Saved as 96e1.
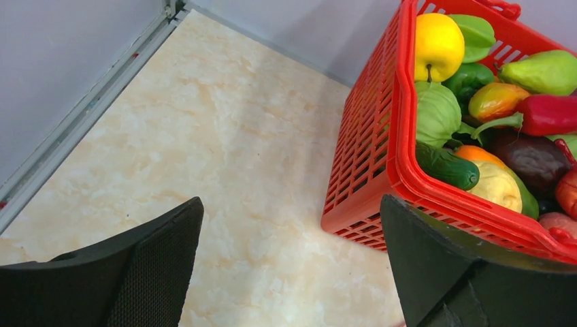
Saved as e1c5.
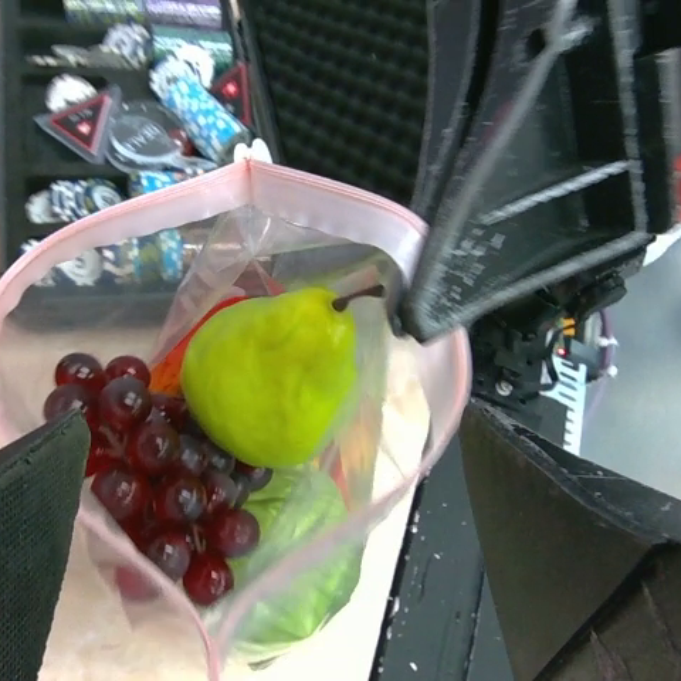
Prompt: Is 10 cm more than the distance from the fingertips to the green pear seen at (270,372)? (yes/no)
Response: yes

